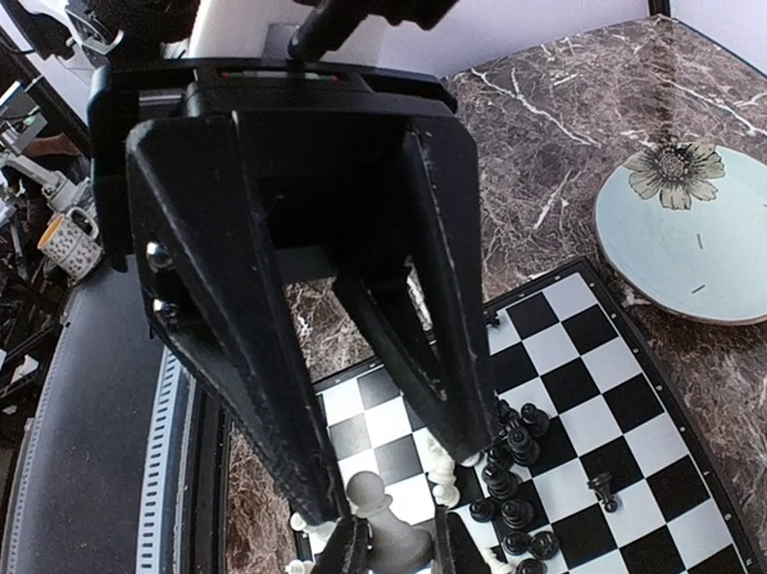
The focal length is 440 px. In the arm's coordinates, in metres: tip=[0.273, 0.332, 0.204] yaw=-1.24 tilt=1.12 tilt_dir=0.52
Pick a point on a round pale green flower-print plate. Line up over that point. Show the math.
Round pale green flower-print plate: pixel (702, 227)
Spot straight below the gripper: (400, 531)
Gap right in the picture ≈ 0.199 m
Gap up in the picture ≈ 0.218 m
Picture right, in the arm's axes = (cos(yaw), sin(yaw)) = (cos(-1.24), sin(-1.24)) = (0.325, -0.946)
Picture up, in the arm's axes = (-sin(yaw), cos(yaw)) = (0.946, 0.325)
Move = gap right × picture right + gap up × picture up = 0.199 × (0.325, -0.946) + 0.218 × (0.946, 0.325) = (0.271, -0.117) m
New position = tip + move = (0.273, 0.332) + (0.271, -0.117) = (0.544, 0.215) m
Distance to move = √(0.271² + (-0.117)²) = 0.295 m
Lined up before the move (within 0.02 m)? 0.295 ≥ 0.02, so no
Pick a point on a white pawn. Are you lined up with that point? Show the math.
White pawn: pixel (295, 570)
Spot straight below the gripper: (400, 531)
Gap right in the picture ≈ -0.121 m
Gap up in the picture ≈ -0.006 m
Picture right, in the arm's axes = (cos(yaw), sin(yaw)) = (cos(-1.24), sin(-1.24)) = (0.325, -0.946)
Picture up, in the arm's axes = (-sin(yaw), cos(yaw)) = (0.946, 0.325)
Move = gap right × picture right + gap up × picture up = -0.121 × (0.325, -0.946) + (-0.006) × (0.946, 0.325) = (-0.045, 0.113) m
New position = tip + move = (0.273, 0.332) + (-0.045, 0.113) = (0.228, 0.445) m
Distance to move = √((-0.045)² + 0.113²) = 0.122 m
Lined up (within 0.02 m)? 0.122 ≥ 0.02, so no
